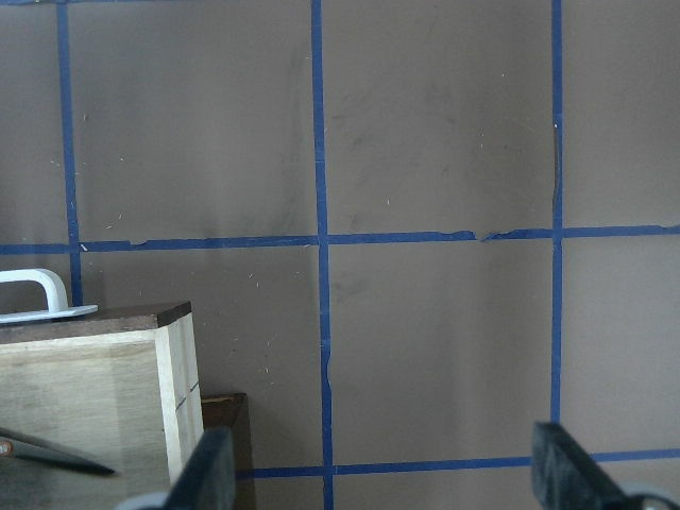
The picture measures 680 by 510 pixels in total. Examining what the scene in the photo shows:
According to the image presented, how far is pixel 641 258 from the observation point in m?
0.505

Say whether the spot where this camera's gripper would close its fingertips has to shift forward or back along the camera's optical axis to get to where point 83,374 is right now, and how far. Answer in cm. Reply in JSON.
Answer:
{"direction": "forward", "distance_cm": 21.0}

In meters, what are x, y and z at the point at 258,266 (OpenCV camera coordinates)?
(-0.082, 0.009, 0.492)

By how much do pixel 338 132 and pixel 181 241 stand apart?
0.619 feet

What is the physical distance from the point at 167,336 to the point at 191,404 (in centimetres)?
5.8

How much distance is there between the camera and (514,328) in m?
0.506

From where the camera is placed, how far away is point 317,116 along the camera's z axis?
1.583ft

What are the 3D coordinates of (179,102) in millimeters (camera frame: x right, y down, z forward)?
(-157, -149, 477)

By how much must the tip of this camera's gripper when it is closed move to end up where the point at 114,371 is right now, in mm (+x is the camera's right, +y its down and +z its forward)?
(-182, 28, 208)

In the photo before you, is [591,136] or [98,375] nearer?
[98,375]

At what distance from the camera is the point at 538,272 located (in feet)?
1.648

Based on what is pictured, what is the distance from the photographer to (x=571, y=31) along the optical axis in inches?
19.07

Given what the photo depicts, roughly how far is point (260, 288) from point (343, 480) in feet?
0.715

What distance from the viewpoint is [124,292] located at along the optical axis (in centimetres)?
48.9

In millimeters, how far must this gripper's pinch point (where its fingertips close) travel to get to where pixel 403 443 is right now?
379

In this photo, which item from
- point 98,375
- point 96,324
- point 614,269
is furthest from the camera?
point 614,269

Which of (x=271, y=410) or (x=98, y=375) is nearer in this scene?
(x=98, y=375)

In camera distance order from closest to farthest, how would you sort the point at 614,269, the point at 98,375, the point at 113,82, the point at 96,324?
the point at 96,324 → the point at 98,375 → the point at 113,82 → the point at 614,269

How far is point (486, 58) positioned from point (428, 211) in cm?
15.9

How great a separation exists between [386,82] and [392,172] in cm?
8.8

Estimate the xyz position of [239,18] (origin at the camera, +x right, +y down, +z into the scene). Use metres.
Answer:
(-0.098, -0.229, 0.473)

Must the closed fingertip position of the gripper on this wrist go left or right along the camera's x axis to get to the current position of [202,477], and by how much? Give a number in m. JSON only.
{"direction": "left", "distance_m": 0.045}

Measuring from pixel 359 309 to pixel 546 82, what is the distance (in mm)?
292

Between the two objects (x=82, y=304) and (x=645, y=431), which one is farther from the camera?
(x=645, y=431)

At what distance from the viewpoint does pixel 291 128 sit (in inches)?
18.99

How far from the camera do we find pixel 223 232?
48.8 cm

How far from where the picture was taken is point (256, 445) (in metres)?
0.506
